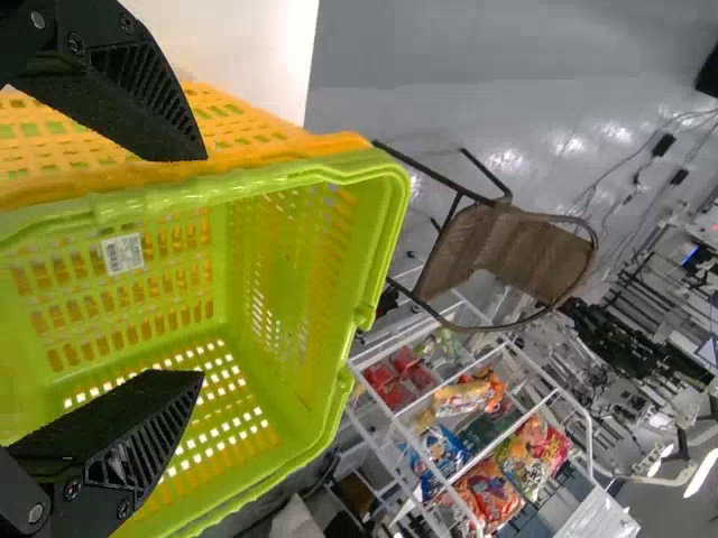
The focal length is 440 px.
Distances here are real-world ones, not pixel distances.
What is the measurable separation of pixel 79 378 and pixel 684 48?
3640 millimetres

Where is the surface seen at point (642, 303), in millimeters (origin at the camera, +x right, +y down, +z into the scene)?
(4588, 623, 7055)

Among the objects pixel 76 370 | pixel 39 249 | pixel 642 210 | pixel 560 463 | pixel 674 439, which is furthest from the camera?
pixel 642 210

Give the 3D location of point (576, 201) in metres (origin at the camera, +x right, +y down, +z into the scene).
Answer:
(1.656, -0.484, 3.332)

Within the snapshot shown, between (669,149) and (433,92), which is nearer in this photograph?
(433,92)

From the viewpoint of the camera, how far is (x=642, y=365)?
3.632m

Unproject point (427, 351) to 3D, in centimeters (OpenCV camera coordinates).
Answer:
(31.3, 38.9, 197.8)

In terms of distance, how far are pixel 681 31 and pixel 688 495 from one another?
6.166 meters

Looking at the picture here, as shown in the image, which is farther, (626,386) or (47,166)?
(626,386)

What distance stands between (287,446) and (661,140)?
4.367 m

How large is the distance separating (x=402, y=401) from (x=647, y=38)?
2356 mm

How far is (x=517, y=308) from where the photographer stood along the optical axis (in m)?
3.815

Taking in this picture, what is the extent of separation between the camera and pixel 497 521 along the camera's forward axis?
159.7 cm

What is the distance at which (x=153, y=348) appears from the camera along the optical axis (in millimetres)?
492

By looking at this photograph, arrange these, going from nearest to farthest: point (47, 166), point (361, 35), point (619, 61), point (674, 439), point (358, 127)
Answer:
point (47, 166) → point (361, 35) → point (358, 127) → point (619, 61) → point (674, 439)

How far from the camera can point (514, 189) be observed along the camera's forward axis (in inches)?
100.53

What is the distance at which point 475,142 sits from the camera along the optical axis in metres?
1.988

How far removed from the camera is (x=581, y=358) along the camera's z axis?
11.592 ft

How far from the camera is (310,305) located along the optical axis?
0.375m

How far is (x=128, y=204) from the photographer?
0.165m

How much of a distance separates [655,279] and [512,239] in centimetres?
725.4

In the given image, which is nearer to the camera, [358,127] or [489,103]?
[358,127]

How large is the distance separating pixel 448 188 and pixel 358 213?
188.7 centimetres
